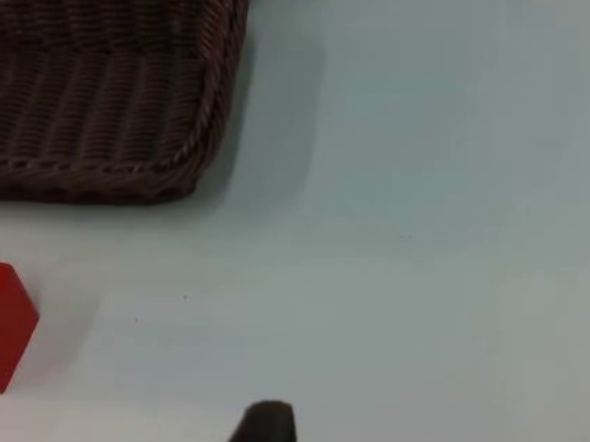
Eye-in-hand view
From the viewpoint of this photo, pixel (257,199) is 20.2 inches away.
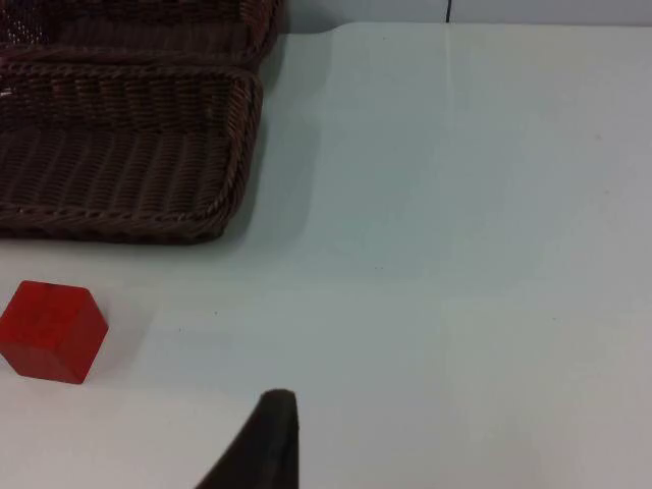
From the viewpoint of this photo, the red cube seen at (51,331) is 15.9 inches away.
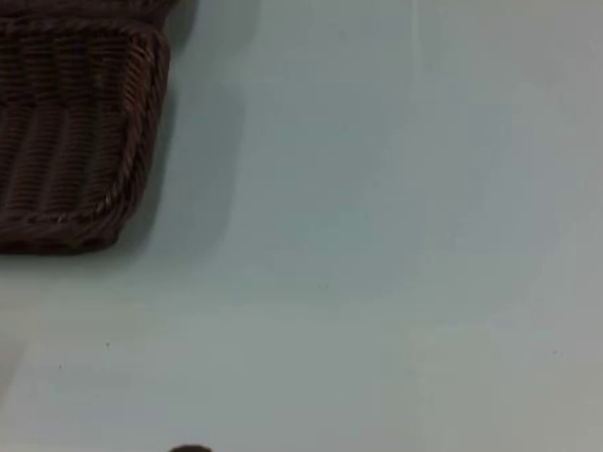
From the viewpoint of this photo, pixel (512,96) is 24.2 inches away.
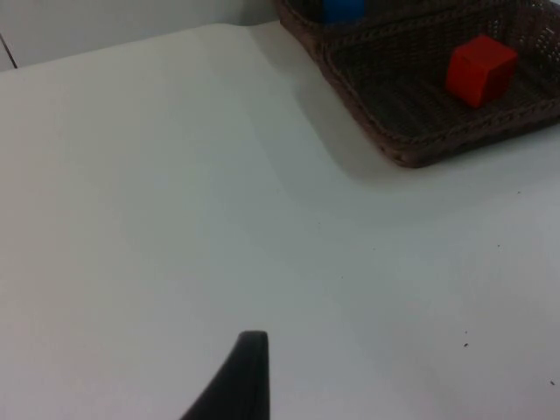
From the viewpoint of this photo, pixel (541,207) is 20.2 inches away.
